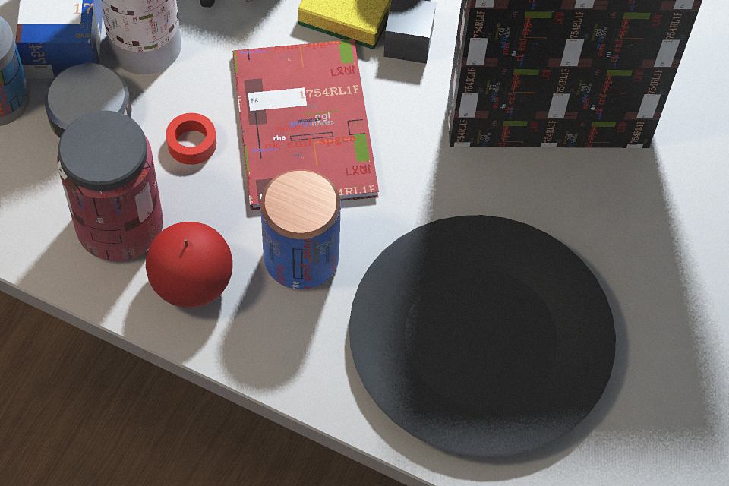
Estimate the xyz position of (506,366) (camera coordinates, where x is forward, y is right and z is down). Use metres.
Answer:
(1.449, 0.135, 0.117)

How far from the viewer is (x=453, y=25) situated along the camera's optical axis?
64.74 inches

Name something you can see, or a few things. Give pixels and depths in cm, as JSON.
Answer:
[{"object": "can", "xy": [84, 94], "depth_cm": 154.5}]

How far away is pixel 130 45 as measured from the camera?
1.557 meters

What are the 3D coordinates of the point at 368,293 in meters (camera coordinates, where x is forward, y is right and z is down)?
(1.470, 0.004, 0.048)

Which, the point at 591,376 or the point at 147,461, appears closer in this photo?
the point at 591,376

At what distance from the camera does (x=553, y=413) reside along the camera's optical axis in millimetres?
1419

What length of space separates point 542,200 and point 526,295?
11.1 cm

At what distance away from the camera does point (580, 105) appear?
1.505 m

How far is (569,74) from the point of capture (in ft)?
4.783

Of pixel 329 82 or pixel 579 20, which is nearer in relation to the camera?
pixel 579 20

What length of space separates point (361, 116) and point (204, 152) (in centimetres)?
16.5

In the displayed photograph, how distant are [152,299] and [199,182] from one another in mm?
138

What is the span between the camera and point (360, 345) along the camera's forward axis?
144.3 centimetres

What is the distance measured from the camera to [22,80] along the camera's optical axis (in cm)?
154.4

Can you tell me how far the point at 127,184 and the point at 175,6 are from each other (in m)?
0.251

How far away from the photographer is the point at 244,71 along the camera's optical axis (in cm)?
159.4

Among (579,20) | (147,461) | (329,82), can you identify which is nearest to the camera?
(579,20)
